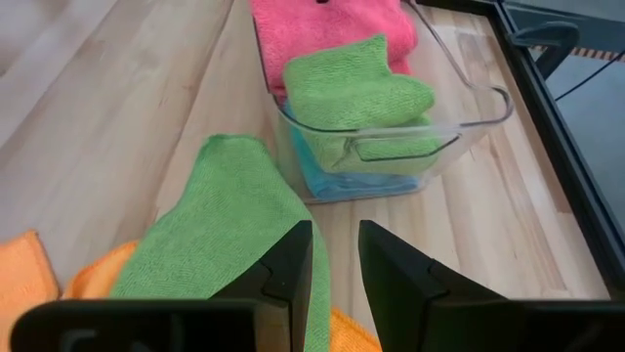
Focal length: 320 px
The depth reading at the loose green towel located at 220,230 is 22.0 cm.
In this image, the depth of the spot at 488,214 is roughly 29.4 cm.
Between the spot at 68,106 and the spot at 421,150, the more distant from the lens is the spot at 68,106.
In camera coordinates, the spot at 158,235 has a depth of 21.8 cm.
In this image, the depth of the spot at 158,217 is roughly 25.1 cm.
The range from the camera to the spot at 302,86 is 24.3 cm.
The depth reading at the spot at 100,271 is 21.4 cm.
